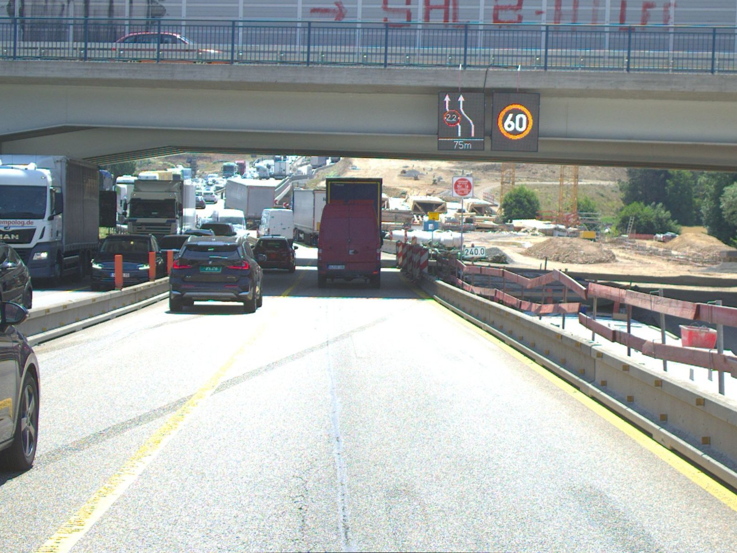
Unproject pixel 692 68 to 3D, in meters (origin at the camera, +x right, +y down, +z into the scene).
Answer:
(9.61, -6.13, 46.79)

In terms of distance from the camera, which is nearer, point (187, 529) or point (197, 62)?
point (187, 529)

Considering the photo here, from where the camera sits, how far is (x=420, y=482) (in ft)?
33.4

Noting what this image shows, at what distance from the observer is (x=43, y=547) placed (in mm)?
7881

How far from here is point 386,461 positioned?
437 inches

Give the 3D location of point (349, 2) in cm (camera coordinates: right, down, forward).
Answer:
(-71, -1019, 5920)

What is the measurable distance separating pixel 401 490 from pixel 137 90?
40.6 m

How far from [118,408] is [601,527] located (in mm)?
6764

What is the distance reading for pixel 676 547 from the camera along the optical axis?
811cm

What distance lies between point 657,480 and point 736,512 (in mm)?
1278

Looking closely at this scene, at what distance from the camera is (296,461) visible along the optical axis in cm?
1110

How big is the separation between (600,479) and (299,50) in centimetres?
3977

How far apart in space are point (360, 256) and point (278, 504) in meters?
38.3

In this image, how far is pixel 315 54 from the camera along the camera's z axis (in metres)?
49.2

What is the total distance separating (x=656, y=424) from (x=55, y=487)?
5177 mm

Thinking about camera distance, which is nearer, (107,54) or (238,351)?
(238,351)

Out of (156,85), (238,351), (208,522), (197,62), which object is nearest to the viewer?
(208,522)

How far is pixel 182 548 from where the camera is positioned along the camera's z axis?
26.1 ft

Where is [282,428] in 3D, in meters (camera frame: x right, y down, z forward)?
(-0.71, 1.24, 13.02)

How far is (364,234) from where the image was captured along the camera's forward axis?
47664 mm

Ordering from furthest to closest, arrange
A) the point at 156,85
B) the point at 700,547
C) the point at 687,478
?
the point at 156,85 → the point at 687,478 → the point at 700,547

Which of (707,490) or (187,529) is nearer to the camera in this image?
(187,529)

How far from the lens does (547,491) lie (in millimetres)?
9927
